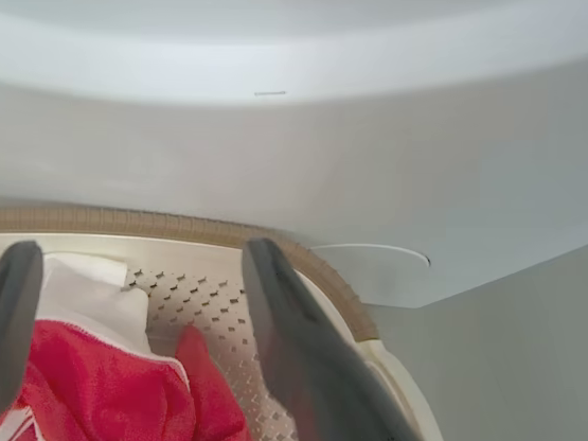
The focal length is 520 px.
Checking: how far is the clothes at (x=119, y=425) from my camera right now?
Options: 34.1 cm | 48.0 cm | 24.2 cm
24.2 cm
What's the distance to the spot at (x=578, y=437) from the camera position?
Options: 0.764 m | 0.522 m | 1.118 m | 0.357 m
0.522 m
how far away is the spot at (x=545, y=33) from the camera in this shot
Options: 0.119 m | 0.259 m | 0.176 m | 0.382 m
0.176 m
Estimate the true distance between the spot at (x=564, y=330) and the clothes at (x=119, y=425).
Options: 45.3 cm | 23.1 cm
45.3 cm
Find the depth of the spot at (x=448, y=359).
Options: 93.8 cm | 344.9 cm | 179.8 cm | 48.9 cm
48.9 cm
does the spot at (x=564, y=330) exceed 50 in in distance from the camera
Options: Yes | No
No
